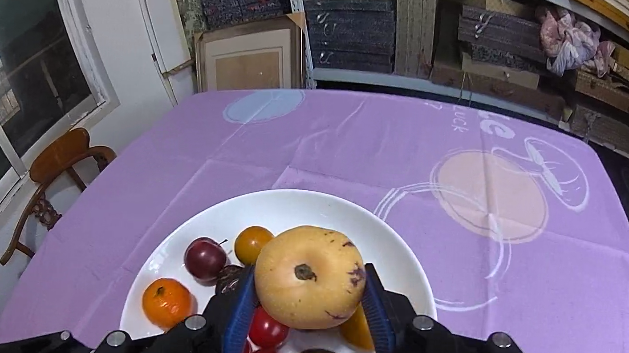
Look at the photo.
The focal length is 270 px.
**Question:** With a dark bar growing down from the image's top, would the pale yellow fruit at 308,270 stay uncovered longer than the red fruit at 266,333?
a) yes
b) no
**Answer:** b

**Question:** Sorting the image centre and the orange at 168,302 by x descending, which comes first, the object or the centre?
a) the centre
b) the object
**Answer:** a

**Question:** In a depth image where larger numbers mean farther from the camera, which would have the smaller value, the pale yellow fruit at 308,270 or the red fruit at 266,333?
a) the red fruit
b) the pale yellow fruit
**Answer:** b

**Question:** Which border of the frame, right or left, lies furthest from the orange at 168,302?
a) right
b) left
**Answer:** a

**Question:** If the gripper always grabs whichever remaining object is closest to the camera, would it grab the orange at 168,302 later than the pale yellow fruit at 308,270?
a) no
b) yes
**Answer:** b

